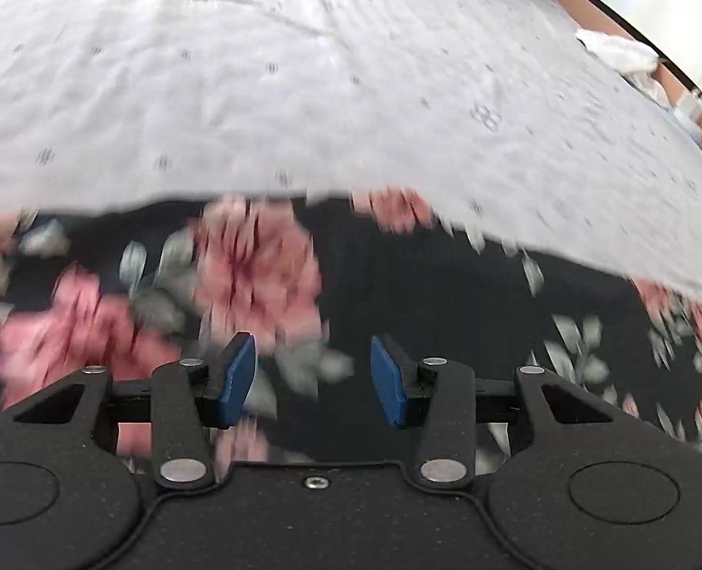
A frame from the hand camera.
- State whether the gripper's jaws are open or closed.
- The gripper's jaws are open.
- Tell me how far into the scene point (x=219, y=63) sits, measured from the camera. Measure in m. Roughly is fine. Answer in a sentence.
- The distance from the camera to point (x=219, y=63) is 0.36 m.
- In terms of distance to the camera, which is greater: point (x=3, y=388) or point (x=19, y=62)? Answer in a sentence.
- Looking at point (x=3, y=388) and point (x=19, y=62), the one further back is point (x=19, y=62).
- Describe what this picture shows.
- A black two-fingered gripper with blue pads is over a dark fabric with pink flowers and grey-green leaves, which lies next to a white fabric with small dark marks.
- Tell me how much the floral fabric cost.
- Can't tell from the photo.
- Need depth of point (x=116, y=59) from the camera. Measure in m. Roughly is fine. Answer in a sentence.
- Point (x=116, y=59) has a depth from the camera of 0.31 m.
